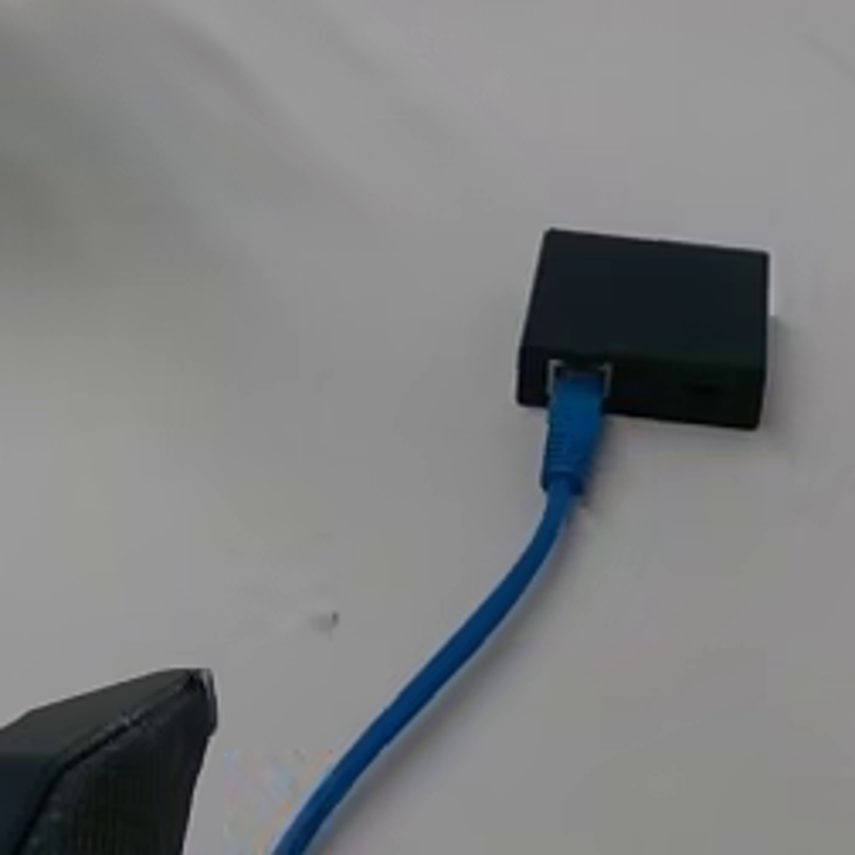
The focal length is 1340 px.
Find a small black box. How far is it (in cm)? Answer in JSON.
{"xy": [666, 317], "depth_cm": 29.2}
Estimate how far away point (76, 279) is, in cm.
31.9
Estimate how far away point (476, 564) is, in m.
0.26
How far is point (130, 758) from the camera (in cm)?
8.5
